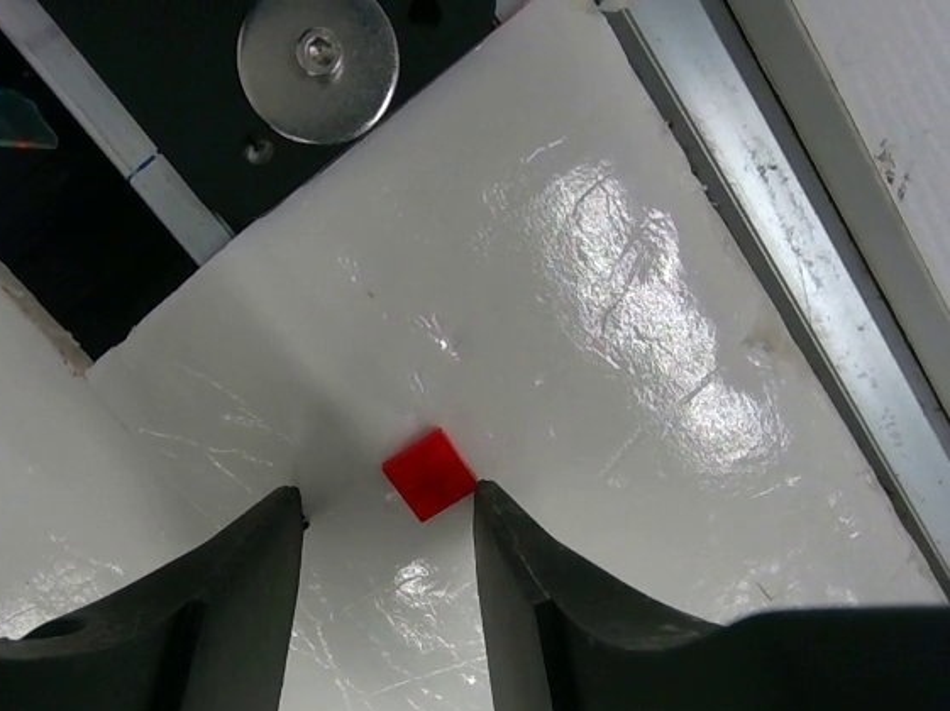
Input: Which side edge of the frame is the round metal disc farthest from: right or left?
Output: Right
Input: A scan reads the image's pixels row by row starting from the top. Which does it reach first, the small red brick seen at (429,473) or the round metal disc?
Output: The round metal disc
